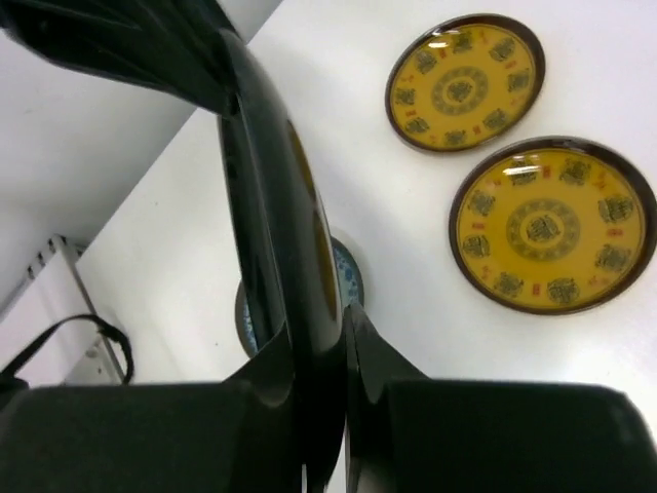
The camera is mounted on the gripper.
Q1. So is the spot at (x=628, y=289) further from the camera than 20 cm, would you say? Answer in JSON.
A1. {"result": true}

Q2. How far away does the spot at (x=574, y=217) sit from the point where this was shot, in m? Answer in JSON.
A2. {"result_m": 0.325}

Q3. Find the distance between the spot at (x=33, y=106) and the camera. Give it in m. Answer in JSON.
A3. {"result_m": 0.537}

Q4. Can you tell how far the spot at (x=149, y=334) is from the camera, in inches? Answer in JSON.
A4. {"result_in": 20.0}

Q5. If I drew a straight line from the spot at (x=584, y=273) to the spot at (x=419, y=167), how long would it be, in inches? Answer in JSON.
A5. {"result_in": 6.9}

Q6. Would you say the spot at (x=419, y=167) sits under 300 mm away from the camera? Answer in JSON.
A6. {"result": false}

